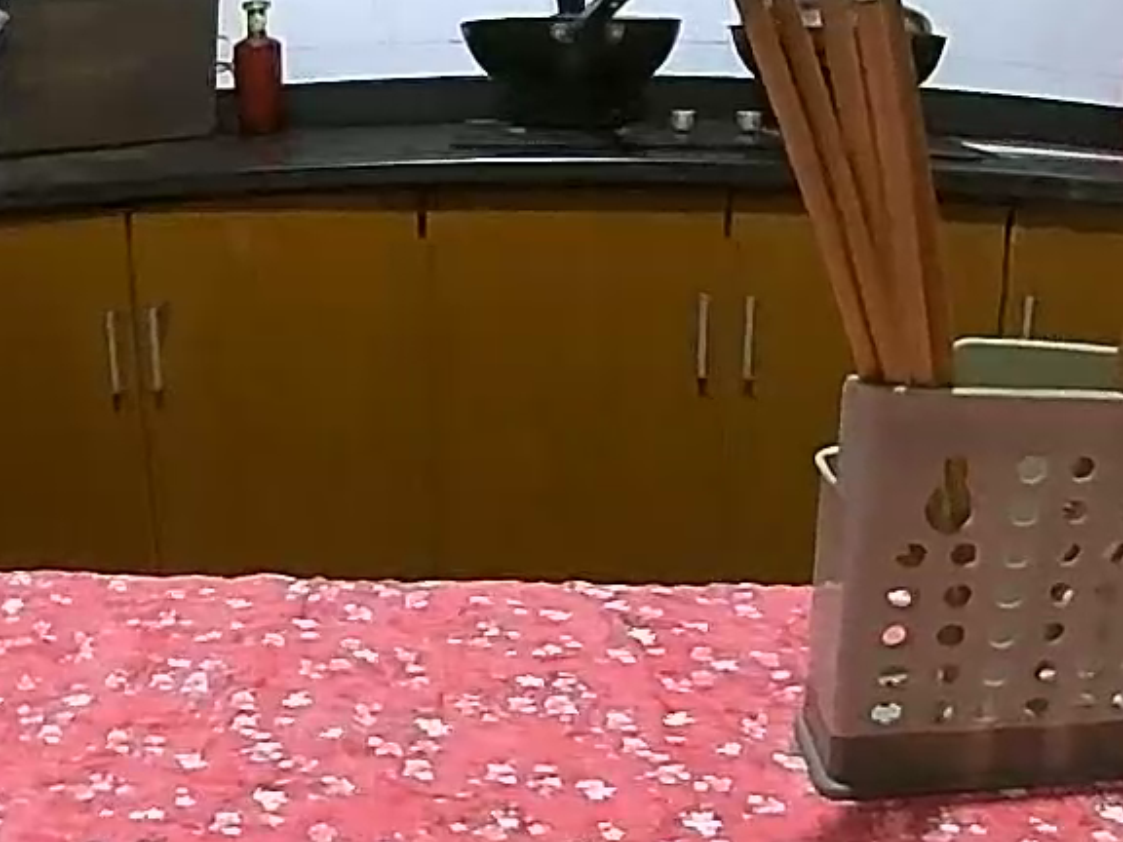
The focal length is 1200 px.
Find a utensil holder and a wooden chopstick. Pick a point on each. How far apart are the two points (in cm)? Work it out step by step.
Utensil holder: at (1012, 536), depth ~ 36.1 cm
Wooden chopstick: at (751, 0), depth ~ 27.4 cm
Gap in the image plane ~ 16.0 cm
Depth gap = 36.1 - 27.4 = 8.7 cm
Total distance = sqrt(gap in the image plane**2 + depth gap**2) = sqrt(16.0**2 + 8.7**2) = 18.2 cm
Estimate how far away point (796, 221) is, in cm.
145.5
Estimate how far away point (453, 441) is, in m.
1.522
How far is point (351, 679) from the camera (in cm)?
45.9
